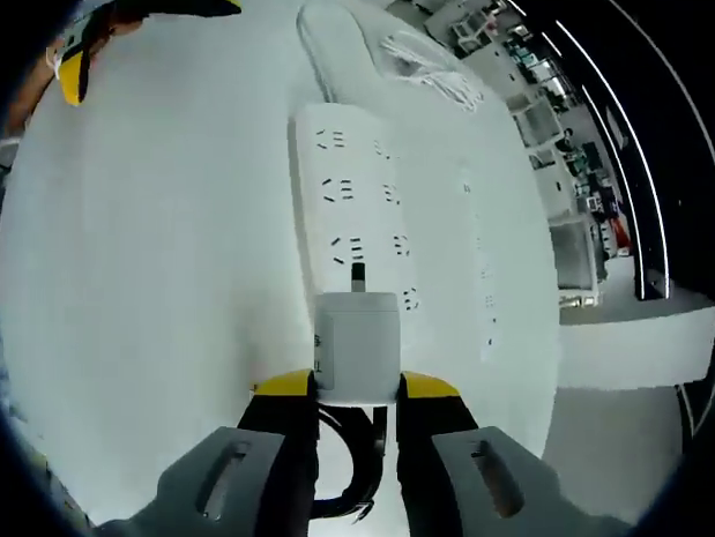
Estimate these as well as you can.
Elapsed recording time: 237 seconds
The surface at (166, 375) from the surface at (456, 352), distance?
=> 0.298 metres
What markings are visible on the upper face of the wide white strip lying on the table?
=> Small dark slots in groups
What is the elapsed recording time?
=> The elapsed recording time is 237 seconds.
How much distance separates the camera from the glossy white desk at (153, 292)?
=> 0.120 metres
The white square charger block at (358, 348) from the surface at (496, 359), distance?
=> 0.339 metres
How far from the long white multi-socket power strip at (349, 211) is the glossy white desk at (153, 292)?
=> 0.154 metres
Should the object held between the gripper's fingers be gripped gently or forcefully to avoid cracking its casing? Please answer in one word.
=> Gently
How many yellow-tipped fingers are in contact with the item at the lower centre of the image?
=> Two fingers
